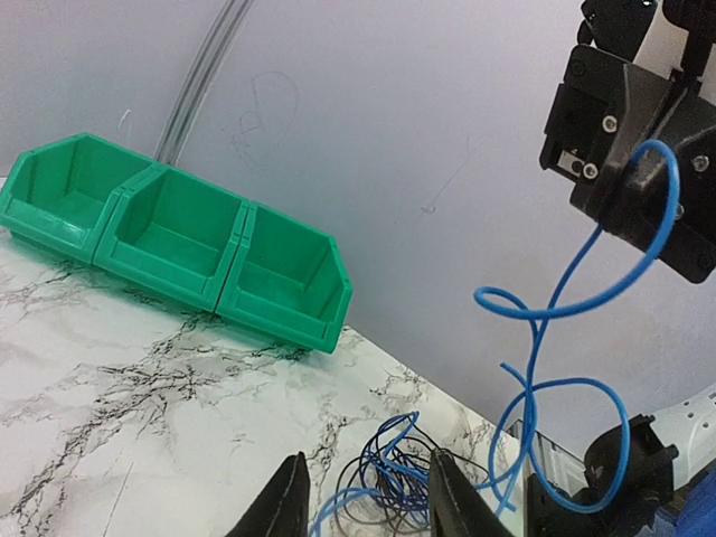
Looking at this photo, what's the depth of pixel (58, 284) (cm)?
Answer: approx. 25.6 cm
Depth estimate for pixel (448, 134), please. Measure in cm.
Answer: approx. 45.6 cm
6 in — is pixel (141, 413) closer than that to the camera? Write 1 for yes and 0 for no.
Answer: 0
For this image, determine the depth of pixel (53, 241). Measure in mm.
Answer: approx. 251 mm
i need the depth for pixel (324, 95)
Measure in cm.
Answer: approx. 50.0 cm
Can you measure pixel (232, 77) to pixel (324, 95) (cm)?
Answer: approx. 18.3 cm
